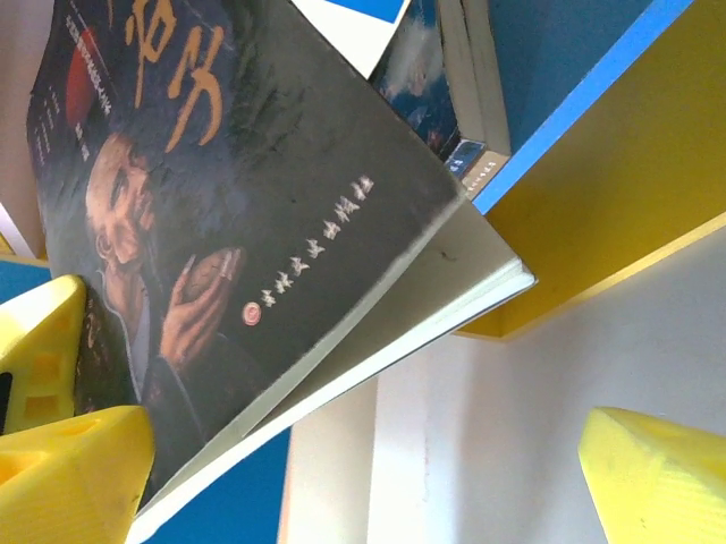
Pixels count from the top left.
1. Give me the direct distance from pixel [649, 245] to pixel [381, 423]. Use centimeters. Leave out the unit.
52.2
2. Please tell me the depth of pixel [487, 396] as seen from the camera. Use centimeters. Leave out the unit.
43.8
3. Measure how far pixel [171, 113] and pixel [487, 396] are from each other. Use centimeters. Leave out the unit.
39.7
4. Tell me the distance between pixel [73, 45] and pixel [175, 482]. Use centimeters. Leave out the unit.
17.6
5. How far away from the viewer does pixel [381, 423] sit in centimeters? Leave out the unit.
70.7
